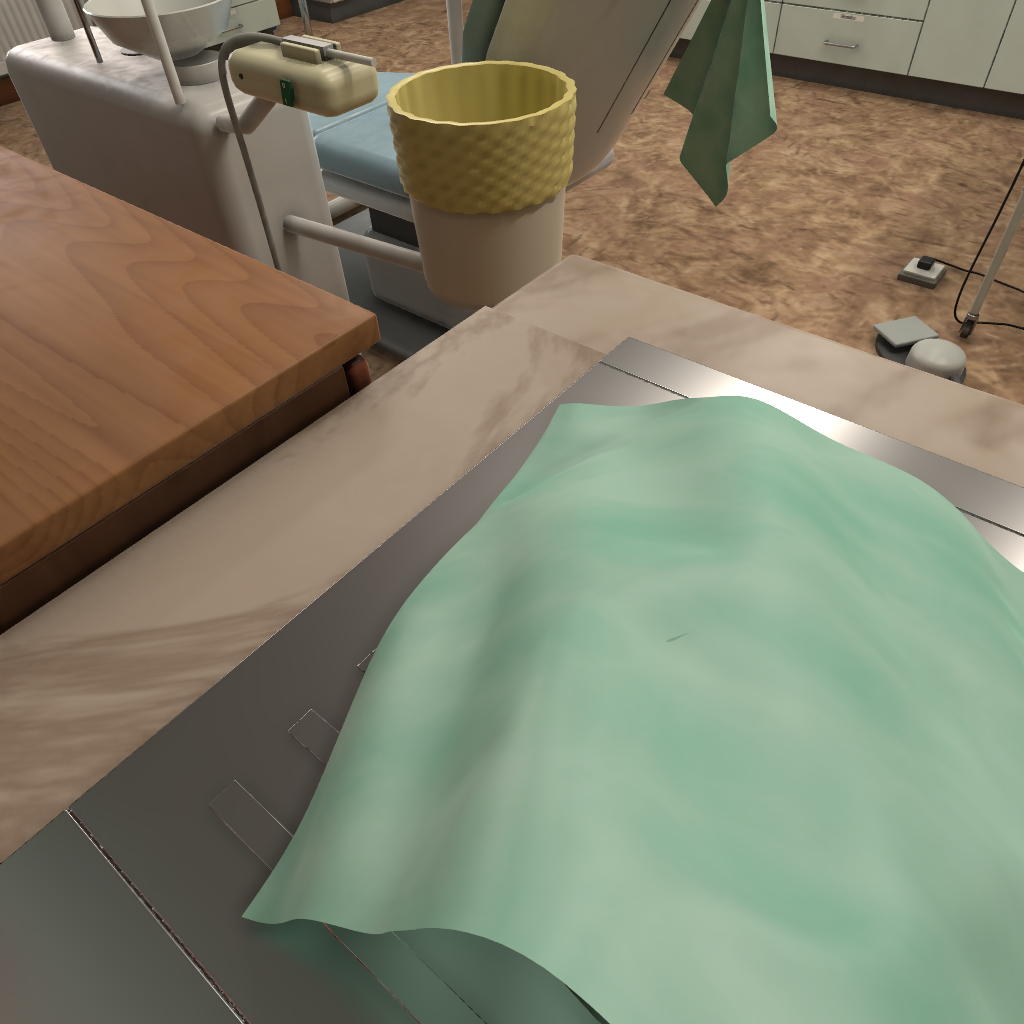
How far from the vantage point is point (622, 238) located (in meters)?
2.320

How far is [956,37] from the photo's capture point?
274.6 cm

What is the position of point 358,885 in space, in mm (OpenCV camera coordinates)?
(-36, 87, 177)

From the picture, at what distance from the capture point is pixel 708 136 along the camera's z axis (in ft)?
4.486

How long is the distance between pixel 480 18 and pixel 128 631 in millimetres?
1180

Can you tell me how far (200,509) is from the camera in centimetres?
36.8

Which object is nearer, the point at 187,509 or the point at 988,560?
the point at 988,560

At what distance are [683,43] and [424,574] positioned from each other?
152.40 inches

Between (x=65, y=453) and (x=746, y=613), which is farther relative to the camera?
(x=65, y=453)

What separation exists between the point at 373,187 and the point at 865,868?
171.9cm

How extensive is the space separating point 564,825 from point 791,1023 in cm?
4.7

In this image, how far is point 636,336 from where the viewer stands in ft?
1.492

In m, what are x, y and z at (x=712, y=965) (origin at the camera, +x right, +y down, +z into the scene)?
(0.033, 0.075, 0.126)

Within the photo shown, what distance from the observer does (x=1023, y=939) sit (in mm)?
158

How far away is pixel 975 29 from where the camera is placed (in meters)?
2.699

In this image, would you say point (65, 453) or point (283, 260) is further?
point (283, 260)

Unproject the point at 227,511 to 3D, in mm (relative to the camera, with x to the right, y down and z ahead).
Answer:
(-137, 0, 367)

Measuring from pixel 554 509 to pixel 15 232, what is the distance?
1.475 ft

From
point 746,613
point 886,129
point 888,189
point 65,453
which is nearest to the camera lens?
point 746,613

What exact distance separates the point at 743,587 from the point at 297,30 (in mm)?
4849

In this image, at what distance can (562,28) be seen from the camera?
115.3 centimetres

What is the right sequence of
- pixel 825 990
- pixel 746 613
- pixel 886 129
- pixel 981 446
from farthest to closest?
pixel 886 129 > pixel 981 446 > pixel 746 613 > pixel 825 990

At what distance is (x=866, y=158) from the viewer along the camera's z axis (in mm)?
2649
